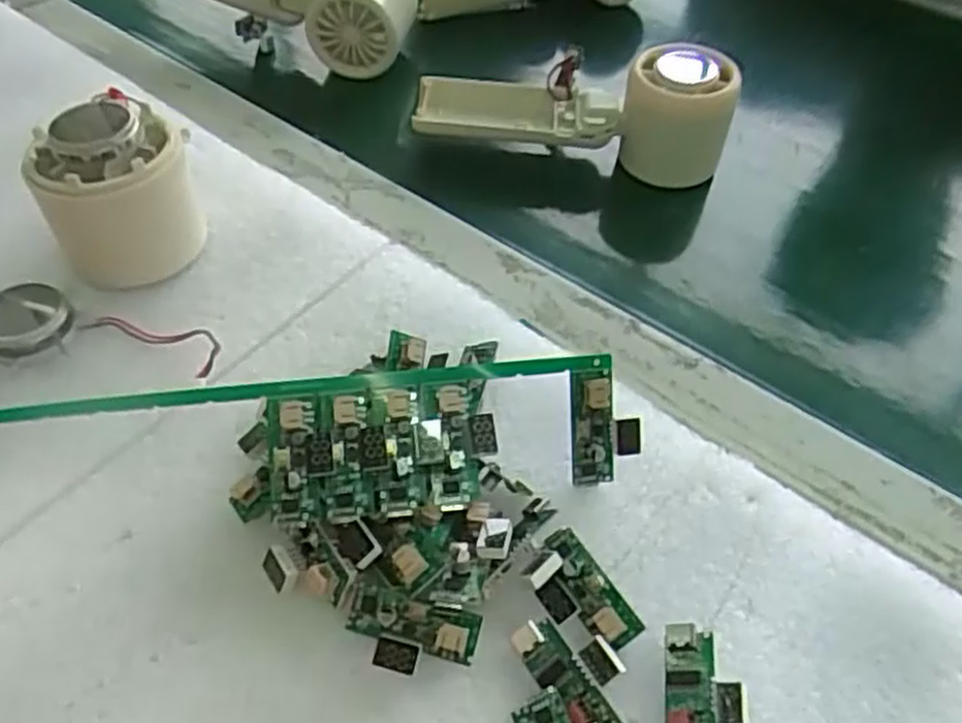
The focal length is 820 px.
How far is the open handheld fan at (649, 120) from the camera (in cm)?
42.6
